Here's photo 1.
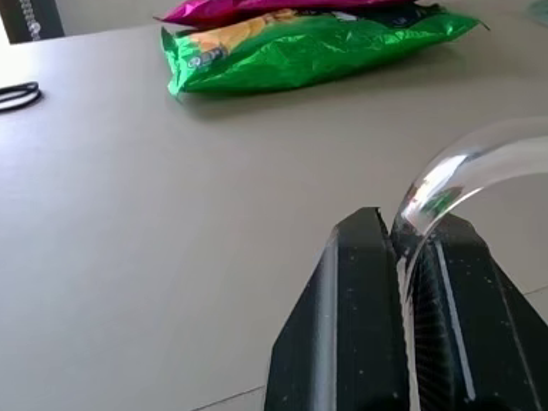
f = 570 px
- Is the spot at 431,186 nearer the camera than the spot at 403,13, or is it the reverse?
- The spot at 431,186.
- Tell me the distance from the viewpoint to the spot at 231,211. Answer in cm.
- 23.7 centimetres.
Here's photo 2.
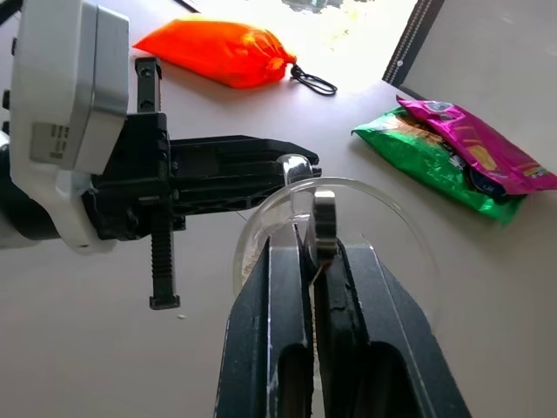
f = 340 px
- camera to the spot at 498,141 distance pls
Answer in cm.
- 42.5 centimetres.
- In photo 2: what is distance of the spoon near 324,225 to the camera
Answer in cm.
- 7.2 centimetres.
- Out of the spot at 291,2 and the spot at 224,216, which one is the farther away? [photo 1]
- The spot at 291,2.
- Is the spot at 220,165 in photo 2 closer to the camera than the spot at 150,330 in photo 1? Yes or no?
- Yes.
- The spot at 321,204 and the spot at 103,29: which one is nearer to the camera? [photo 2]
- The spot at 321,204.
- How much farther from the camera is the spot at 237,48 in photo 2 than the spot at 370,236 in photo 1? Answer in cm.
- 31.0 centimetres.
